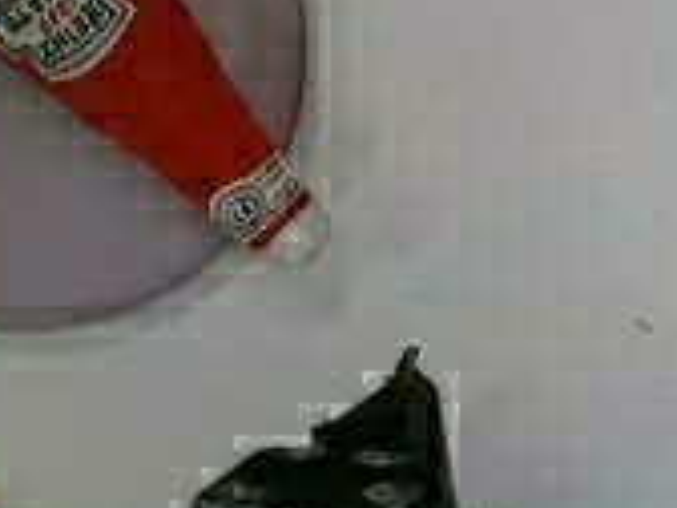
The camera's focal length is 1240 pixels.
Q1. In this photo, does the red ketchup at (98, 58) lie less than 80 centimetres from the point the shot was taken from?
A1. Yes.

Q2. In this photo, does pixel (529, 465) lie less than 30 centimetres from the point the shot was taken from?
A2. No.

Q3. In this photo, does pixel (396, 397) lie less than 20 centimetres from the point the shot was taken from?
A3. Yes.

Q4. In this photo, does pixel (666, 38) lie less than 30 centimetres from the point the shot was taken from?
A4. No.

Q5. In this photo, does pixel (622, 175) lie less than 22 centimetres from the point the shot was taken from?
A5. No.

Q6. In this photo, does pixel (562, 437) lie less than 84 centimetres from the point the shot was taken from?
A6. Yes.

